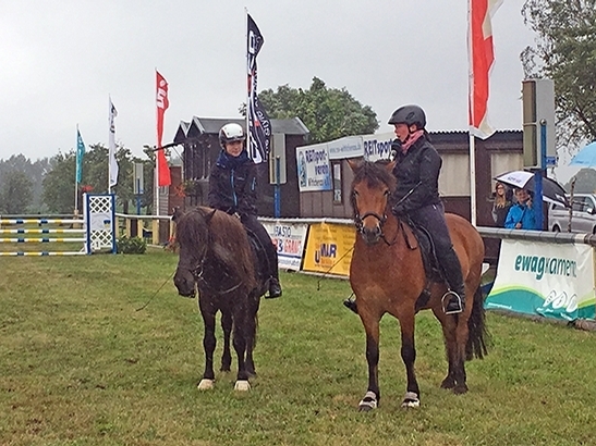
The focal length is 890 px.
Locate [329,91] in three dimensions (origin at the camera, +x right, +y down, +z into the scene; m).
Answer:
(1.94, -8.07, 54.75)

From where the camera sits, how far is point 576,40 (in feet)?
120

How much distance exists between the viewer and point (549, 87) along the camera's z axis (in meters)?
12.4

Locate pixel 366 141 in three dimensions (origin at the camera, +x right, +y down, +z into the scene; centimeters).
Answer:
(171, -202, 2218)

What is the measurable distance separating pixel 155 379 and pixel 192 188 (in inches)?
1004

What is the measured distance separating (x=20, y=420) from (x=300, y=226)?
1267 cm

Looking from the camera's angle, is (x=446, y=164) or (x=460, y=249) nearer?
(x=460, y=249)

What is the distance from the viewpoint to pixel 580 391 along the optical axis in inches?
305

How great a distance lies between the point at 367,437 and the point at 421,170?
7.39 feet

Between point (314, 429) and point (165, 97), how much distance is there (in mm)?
23170

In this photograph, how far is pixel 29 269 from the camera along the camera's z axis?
21.3m

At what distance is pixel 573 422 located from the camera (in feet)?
21.7

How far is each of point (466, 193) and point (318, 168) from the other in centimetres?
464

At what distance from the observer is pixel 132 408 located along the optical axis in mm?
7253

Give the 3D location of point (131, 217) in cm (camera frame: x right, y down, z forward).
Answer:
(-617, -22, 3289)

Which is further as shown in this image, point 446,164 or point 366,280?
point 446,164

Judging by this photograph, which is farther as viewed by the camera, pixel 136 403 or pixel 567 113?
pixel 567 113

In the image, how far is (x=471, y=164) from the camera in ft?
46.8

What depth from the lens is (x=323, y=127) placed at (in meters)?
49.6

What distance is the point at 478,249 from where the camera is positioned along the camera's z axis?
8.37 metres

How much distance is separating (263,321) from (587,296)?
426cm

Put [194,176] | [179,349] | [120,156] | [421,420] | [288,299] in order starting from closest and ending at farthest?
[421,420], [179,349], [288,299], [194,176], [120,156]

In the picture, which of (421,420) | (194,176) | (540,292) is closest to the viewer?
(421,420)
